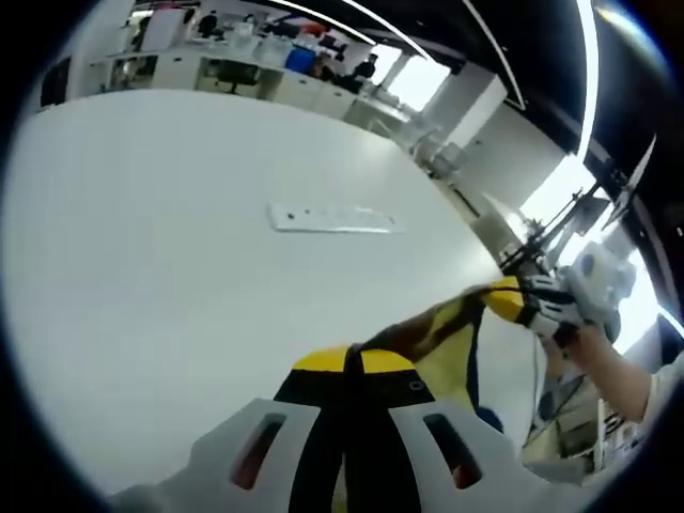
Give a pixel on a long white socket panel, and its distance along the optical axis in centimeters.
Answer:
(332, 220), 37.0 centimeters

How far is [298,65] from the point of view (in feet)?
5.046

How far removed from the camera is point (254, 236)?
26.9 cm

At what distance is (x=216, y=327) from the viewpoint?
177 millimetres

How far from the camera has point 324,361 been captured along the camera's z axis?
9.4 centimetres

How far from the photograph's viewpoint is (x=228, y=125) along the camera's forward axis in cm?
40.9

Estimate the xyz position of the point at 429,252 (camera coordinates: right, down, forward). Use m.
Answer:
(0.169, 0.004, 0.473)

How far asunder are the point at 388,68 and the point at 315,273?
7.202 m

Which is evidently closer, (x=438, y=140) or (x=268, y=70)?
(x=268, y=70)

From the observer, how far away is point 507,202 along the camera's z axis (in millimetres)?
3775

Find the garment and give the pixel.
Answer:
(455, 341)

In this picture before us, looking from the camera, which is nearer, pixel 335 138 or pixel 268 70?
pixel 335 138

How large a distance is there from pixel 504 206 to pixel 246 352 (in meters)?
3.367

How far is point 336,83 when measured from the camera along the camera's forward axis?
1.872 meters

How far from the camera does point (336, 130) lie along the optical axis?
2.331 ft

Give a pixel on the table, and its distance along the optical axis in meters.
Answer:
(159, 267), 0.174 meters

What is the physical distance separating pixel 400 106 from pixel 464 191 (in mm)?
2317

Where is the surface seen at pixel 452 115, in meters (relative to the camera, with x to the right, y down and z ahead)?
(1.874, -2.495, 3.354)

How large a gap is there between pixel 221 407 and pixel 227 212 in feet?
0.771
